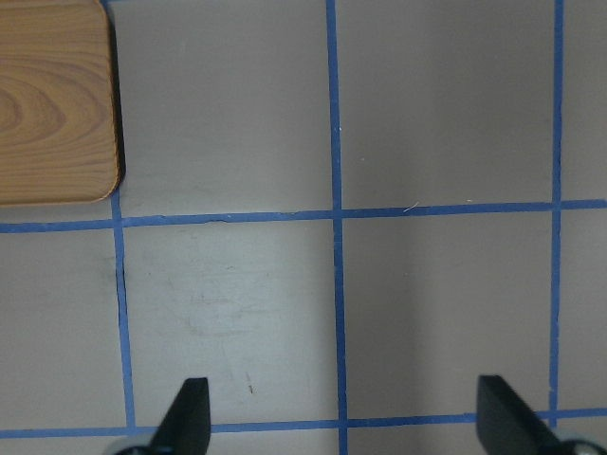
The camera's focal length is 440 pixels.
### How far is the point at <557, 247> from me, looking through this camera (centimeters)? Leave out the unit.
48.5

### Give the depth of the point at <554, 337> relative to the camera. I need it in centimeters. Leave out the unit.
49.3

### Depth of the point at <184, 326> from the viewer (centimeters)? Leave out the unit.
49.1

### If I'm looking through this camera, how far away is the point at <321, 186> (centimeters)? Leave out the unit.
47.9

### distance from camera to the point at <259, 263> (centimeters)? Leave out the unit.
48.6

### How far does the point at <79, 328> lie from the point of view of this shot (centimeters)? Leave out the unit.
49.0

